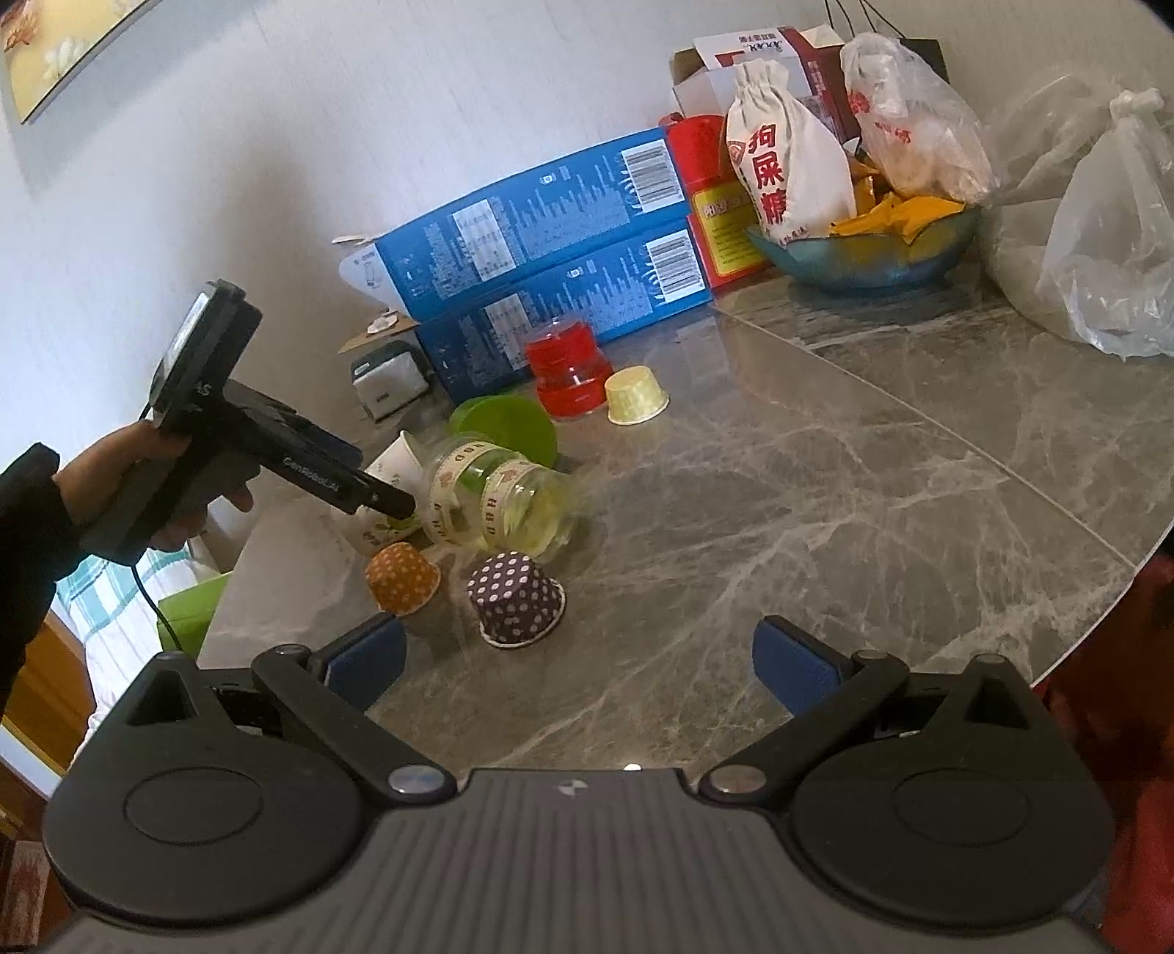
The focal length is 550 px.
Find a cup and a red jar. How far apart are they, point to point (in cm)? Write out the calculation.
Cup: pixel (637, 395), depth ≈ 41.2 cm
Red jar: pixel (569, 365), depth ≈ 44.2 cm
Offset in the image plane ≈ 6.1 cm
Depth offset = 44.2 − 41.2 = 3.0 cm
Straight-line distance = √(offset in the image plane² + depth offset²) = √(6.1² + 3.0²) = 6.8 cm
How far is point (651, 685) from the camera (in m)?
0.23
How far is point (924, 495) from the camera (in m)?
0.25
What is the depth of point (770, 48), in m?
0.56
